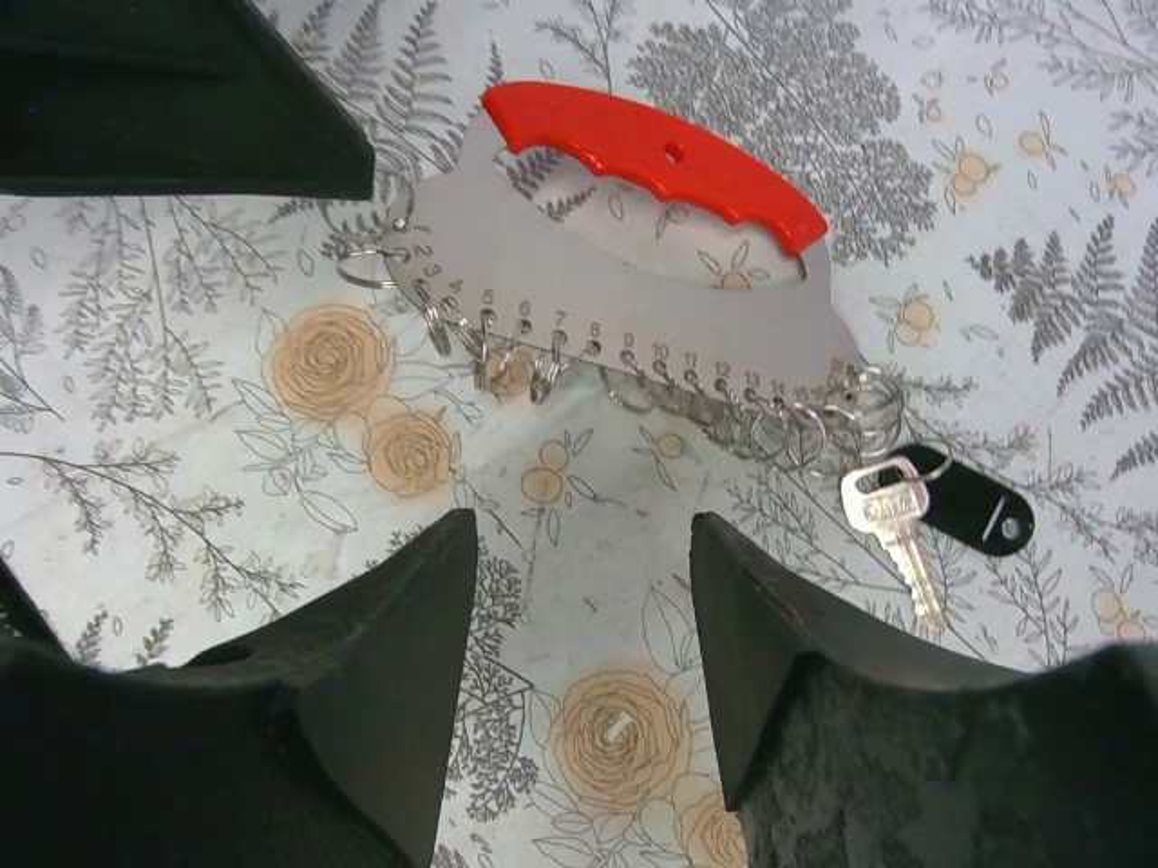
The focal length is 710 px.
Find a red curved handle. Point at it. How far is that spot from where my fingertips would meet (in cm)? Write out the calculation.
Where the fingertips would meet: pixel (582, 530), depth ~ 14.9 cm
Red curved handle: pixel (628, 140), depth ~ 21.1 cm
Forward = object depth - fingertip depth = 21.1 - 14.9 = 6.2 cm
Right of the fingertips ~ 1.4 cm
Down from the fingertips ~ -10.9 cm
Distance = sqrt(forward**2 + right**2 + down**2) = sqrt(6.2**2 + 1.4**2 + (-10.9)**2) = 12.6 cm
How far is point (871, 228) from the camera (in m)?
0.237
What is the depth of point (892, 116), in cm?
24.6
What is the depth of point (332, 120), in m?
0.149
